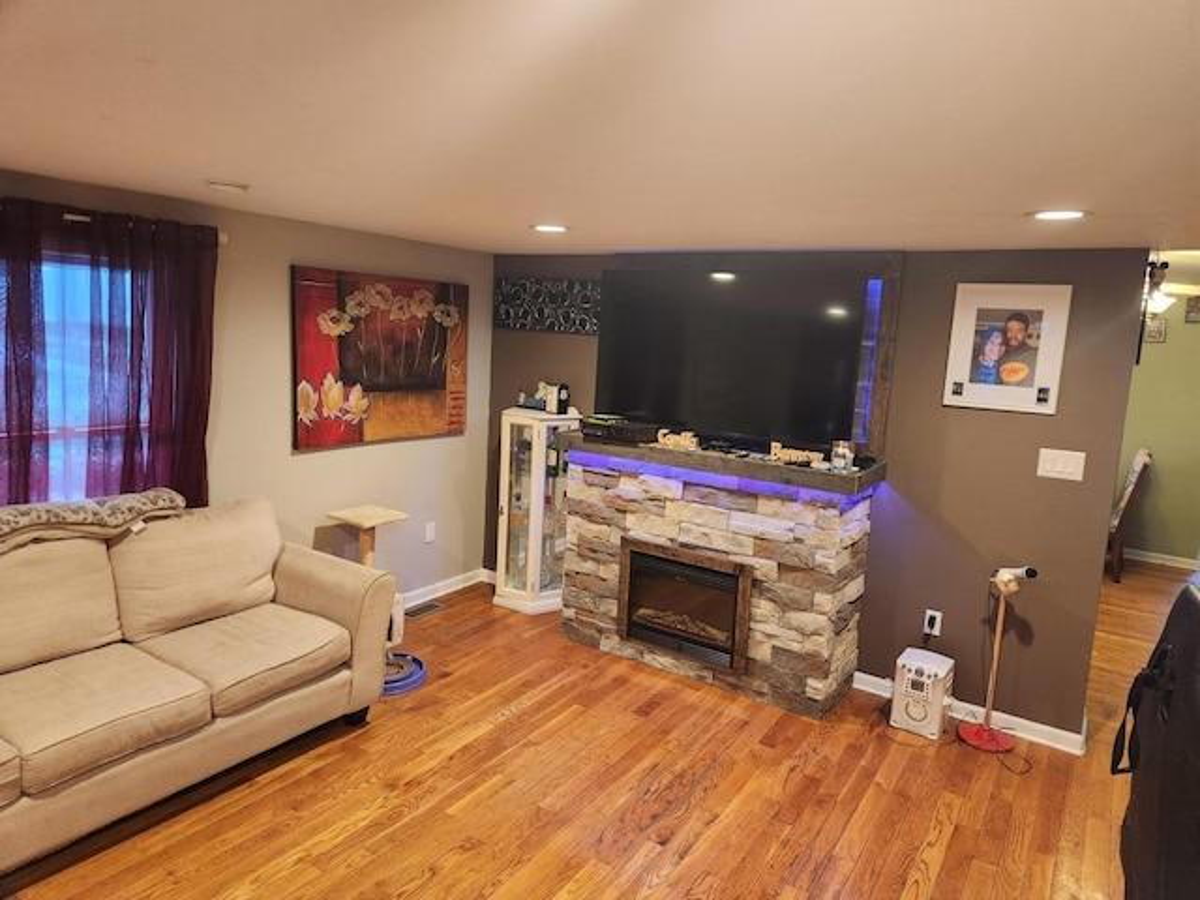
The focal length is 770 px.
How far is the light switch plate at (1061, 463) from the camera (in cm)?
336.5
